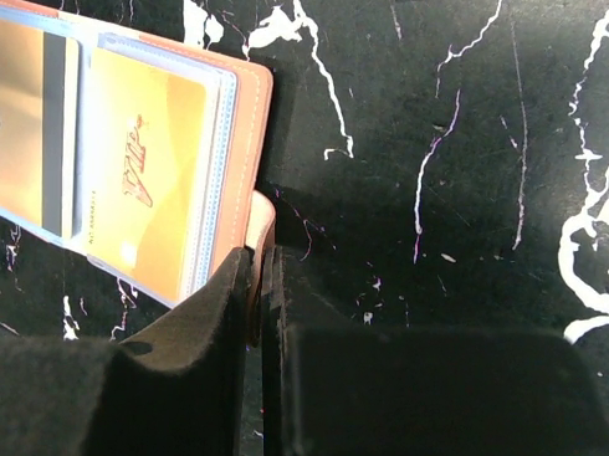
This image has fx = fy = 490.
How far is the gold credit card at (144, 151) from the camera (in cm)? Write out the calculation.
Physical size ≈ 8.4 cm
Endpoints: (135, 281), (151, 66)
Size in the image = √((151 − 135)² + (281 − 66)²) = 216 px
Depth = focal length × physical size / size in the image = 490 × 8.4 / 216 = 19.1 cm
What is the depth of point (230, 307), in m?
0.104
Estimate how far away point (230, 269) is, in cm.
12.8
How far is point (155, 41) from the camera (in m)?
0.169
